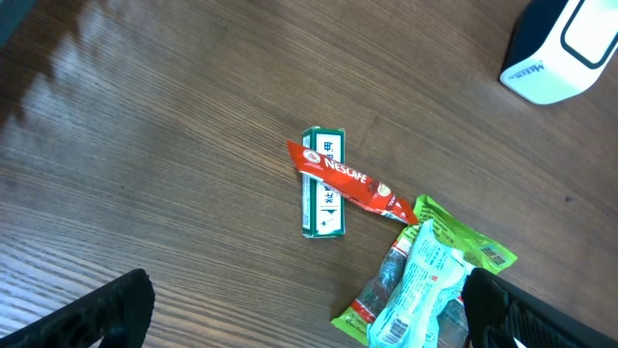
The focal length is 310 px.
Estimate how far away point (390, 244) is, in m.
0.33
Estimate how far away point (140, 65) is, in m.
0.26
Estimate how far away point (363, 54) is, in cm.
32.4
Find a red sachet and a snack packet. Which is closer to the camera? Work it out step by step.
Red sachet: pixel (359, 188), depth ≈ 28.4 cm
Snack packet: pixel (488, 255), depth ≈ 34.1 cm
Compare the depths: 28.4 < 34.1
Closer to the camera: red sachet
